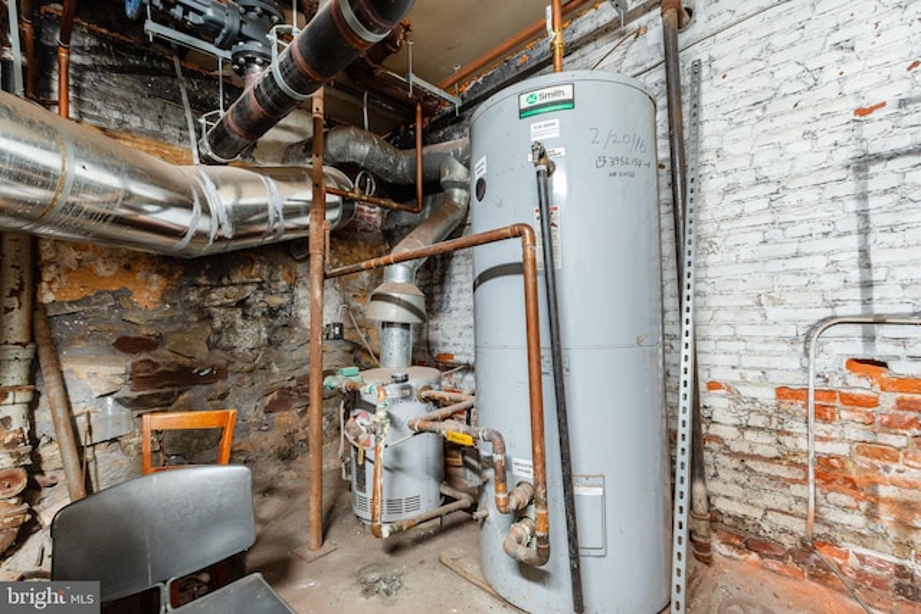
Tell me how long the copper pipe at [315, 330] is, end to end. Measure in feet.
I'd say 7 ft.

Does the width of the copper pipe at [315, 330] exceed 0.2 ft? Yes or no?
No.

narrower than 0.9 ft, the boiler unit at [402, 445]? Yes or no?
No.

